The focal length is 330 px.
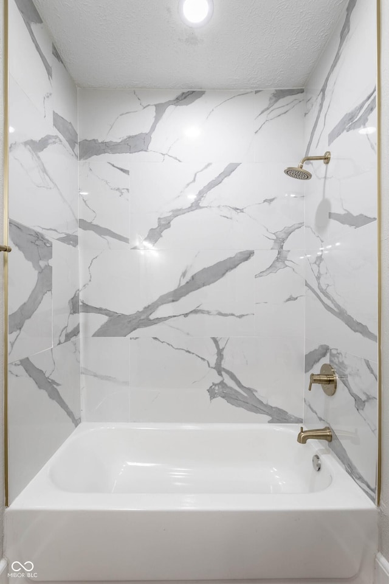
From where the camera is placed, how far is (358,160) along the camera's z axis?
4.13 ft

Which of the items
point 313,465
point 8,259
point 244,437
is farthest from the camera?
point 244,437

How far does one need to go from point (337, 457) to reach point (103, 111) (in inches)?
83.5

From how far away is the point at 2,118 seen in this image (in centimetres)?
110

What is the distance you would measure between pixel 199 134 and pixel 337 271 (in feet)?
3.55

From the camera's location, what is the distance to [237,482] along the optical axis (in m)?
1.73

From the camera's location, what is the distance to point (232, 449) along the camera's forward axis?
1817 mm

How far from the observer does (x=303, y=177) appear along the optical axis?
58.2 inches

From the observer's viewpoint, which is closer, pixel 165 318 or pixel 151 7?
pixel 151 7

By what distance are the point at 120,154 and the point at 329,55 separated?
114 cm

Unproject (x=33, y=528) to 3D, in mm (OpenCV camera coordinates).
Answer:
(-557, 817, 1134)

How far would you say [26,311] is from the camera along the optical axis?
4.17ft

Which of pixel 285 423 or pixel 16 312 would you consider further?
pixel 285 423

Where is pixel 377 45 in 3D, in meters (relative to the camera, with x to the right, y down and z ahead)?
(0.62, -0.83, 1.11)

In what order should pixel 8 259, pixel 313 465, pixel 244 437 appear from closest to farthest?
pixel 8 259
pixel 313 465
pixel 244 437

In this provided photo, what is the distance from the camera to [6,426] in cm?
111

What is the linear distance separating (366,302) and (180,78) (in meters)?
1.49

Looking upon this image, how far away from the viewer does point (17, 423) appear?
119 cm

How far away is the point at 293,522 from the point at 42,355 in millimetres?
1155

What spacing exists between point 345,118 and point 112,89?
1.28m

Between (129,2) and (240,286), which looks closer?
(129,2)

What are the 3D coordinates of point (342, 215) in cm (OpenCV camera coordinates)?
(63, -33, 140)

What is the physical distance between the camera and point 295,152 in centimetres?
186
